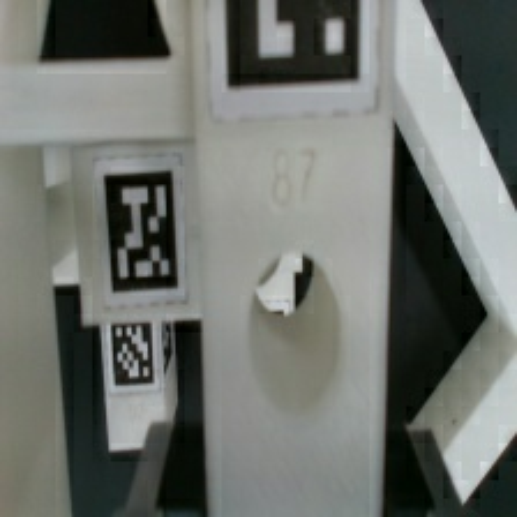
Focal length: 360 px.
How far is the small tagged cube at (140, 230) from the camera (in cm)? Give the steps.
Real span: about 2.7 cm
Edges: (102, 233), (182, 228)
Apparent span = sqrt((182 - 102)^2 + (233 - 228)^2) = 80 px
Distance = focal length * real span / apparent span = 360 * 2.7 / 80 = 12.2 cm
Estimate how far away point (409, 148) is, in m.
0.200
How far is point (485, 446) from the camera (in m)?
0.194
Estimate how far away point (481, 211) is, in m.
0.177
